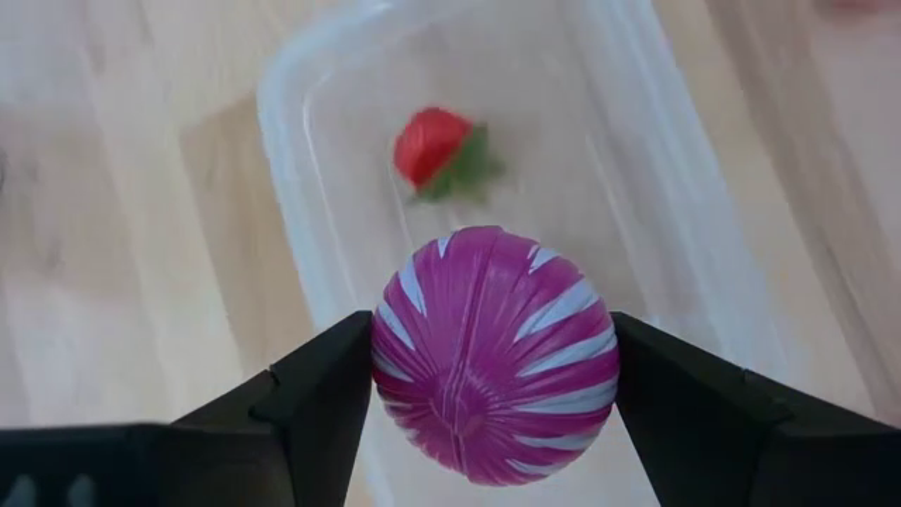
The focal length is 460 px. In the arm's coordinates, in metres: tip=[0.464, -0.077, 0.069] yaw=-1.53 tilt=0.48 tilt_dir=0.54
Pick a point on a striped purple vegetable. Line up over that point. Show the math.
Striped purple vegetable: pixel (496, 354)
Spot straight below the gripper: (496, 337)
Offset right in the image ≈ 0.004 m
Offset up in the image ≈ 0.000 m
Image right, in the arm's axes = (cos(yaw), sin(yaw)) = (cos(-1.53), sin(-1.53)) = (0.041, -0.999)
Image up, in the arm's axes = (-sin(yaw), cos(yaw)) = (0.999, 0.041)
Move = offset right * image right + offset up * image up = 0.004 * (0.041, -0.999) + 0.000 * (0.999, 0.041) = (0.000, -0.004) m
Goal = tip + move = (0.464, -0.077) + (0.000, -0.004) = (0.464, -0.081) m
Distance to move = sqrt(0.000^2 + (-0.004)^2) = 0.004 m
Lined up to begin with (within 0.02 m)? 0.004 < 0.02, so yes
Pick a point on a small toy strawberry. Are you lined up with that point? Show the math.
Small toy strawberry: pixel (445, 162)
Spot straight below the gripper: (496, 337)
Offset right in the image ≈ -0.027 m
Offset up in the image ≈ 0.057 m
Image right, in the arm's axes = (cos(yaw), sin(yaw)) = (cos(-1.53), sin(-1.53)) = (0.041, -0.999)
Image up, in the arm's axes = (-sin(yaw), cos(yaw)) = (0.999, 0.041)
Move = offset right * image right + offset up * image up = -0.027 * (0.041, -0.999) + 0.057 * (0.999, 0.041) = (0.056, 0.029) m
Goal = tip + move = (0.464, -0.077) + (0.056, 0.029) = (0.520, -0.048) m
Distance to move = sqrt(0.056^2 + 0.029^2) = 0.063 m
Lined up (within 0.02 m)? 0.063 >= 0.02, so no
